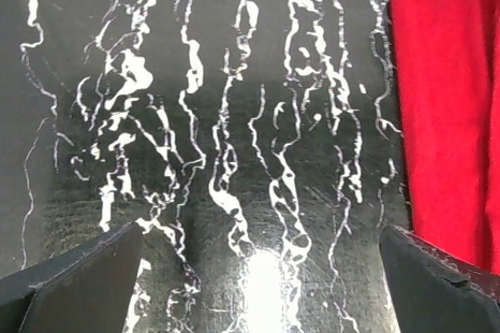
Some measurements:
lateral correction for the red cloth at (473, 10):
Right.
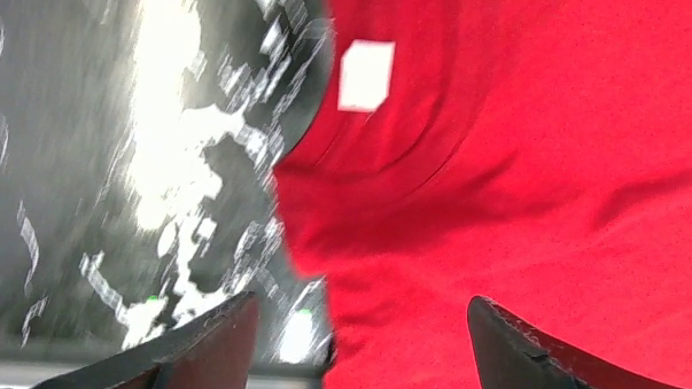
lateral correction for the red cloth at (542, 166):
Right.
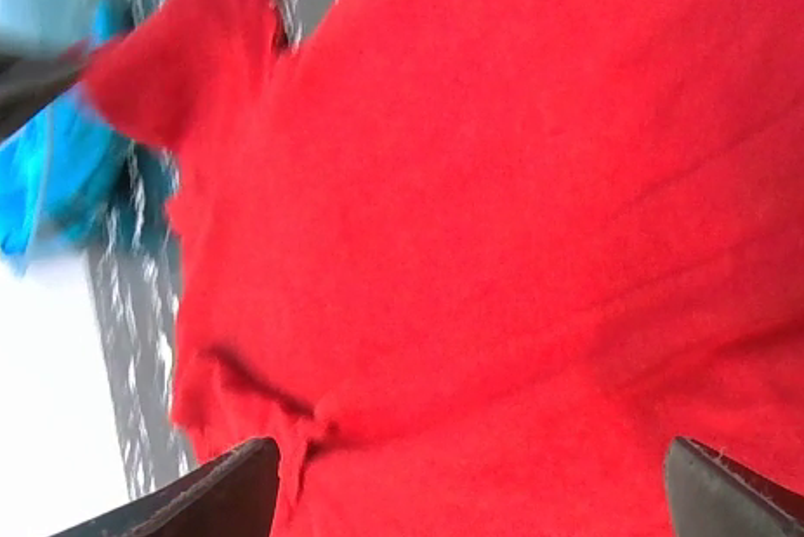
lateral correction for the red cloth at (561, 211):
Right.
